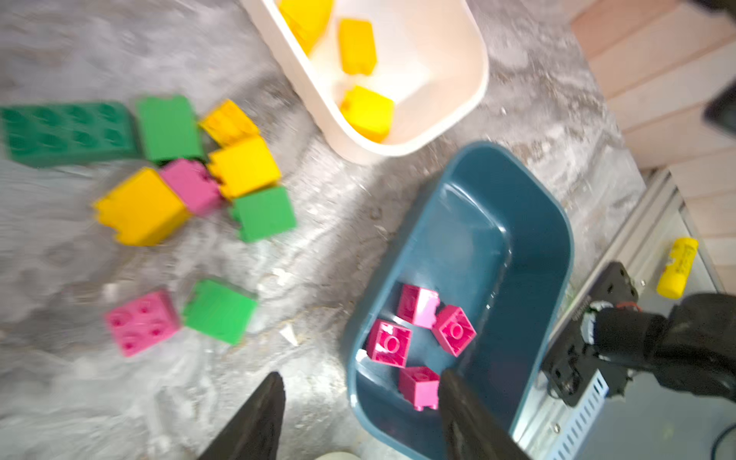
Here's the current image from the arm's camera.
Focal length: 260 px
Scanning the photo from its left edge to its right, does the centre come after or before the green brick at (78, 133)? Answer: after
Scanning the photo from top to bottom, do you reach the green brick at (78, 133) before the pink lego at (142, 323)? Answer: yes
